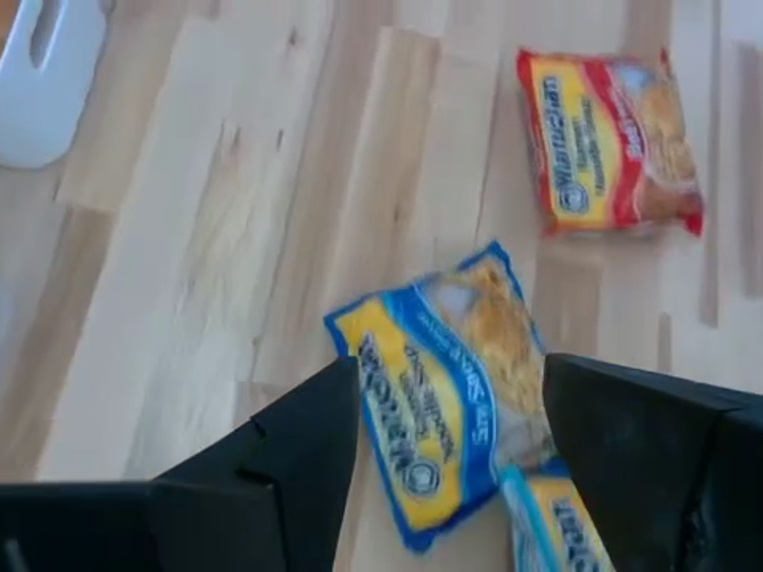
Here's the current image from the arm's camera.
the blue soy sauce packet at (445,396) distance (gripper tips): 178 millimeters
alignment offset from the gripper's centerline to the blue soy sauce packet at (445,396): 12 millimeters to the right / 96 millimeters down
